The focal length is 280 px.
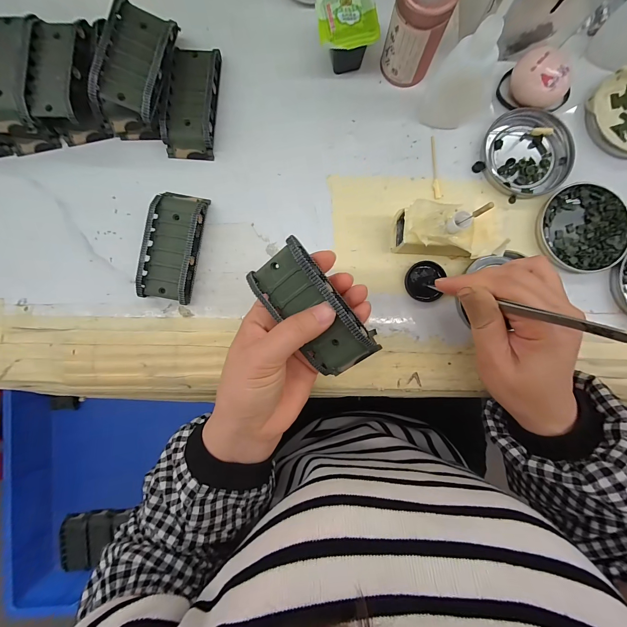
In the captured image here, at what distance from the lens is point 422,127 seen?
0.266 metres

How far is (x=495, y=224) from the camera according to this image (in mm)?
228

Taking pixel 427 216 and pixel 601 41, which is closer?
pixel 427 216

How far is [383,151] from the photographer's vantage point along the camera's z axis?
0.266m

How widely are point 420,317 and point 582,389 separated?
136 millimetres

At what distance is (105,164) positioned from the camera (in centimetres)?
26.7

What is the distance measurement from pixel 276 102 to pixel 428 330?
0.255 meters

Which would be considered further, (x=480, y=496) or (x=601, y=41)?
(x=601, y=41)

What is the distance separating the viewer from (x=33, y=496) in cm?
51.1

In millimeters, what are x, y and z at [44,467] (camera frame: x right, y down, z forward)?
(-501, 286, 530)

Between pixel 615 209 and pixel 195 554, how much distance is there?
465mm

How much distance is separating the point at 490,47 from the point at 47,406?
0.800 m

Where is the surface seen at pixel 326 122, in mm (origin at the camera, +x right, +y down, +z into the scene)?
(12, -178, 266)

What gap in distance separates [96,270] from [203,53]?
221 millimetres

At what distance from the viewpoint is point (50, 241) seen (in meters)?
0.263

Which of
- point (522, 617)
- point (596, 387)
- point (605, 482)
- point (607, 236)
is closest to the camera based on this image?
point (522, 617)

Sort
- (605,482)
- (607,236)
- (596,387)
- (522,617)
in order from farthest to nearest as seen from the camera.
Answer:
(607,236), (596,387), (605,482), (522,617)

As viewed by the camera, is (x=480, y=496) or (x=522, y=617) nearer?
(x=522, y=617)

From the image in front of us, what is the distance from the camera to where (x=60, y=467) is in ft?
1.821

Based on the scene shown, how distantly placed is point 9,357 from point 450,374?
40.3 centimetres

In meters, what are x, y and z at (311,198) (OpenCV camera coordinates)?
(-0.002, -0.107, 0.265)

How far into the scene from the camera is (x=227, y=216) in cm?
26.4

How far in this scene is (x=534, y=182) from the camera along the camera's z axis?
262mm
